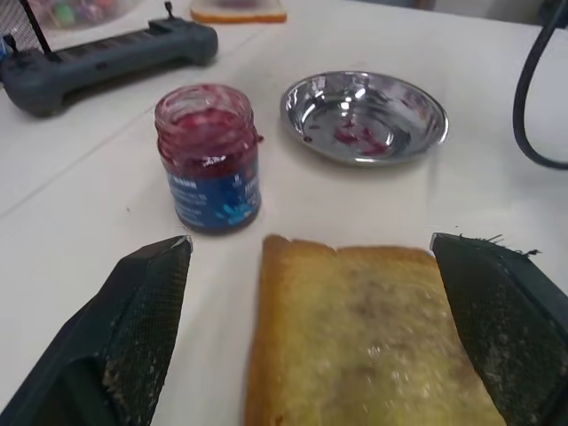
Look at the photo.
Input: I'd like the distance from the camera to the metal bowl. Use a full sentence.
Output: Along the camera's viewing axis, the metal bowl is 32.7 cm out.
Input: How wide is the jam jar where the fingers would close on it? Use a full sentence.
Output: A grasp on the jam jar requires a jaw opening of about 5.4 cm.
Input: How far do you reckon the metal bowl seen at column 356, row 117 is from the jam jar seen at column 208, row 137? Use a full sentence.
Output: Taking depth into account, the metal bowl seen at column 356, row 117 and the jam jar seen at column 208, row 137 are 18.5 cm apart.
Input: Measure the jam jar for me, longest side. Tell me briefly.
Output: Along its longest axis, the jam jar measures 8.8 cm.
Input: What's the distance to the grey controller from the camera position? Tell me briefly.
Output: The depth of the grey controller is 31.1 cm.
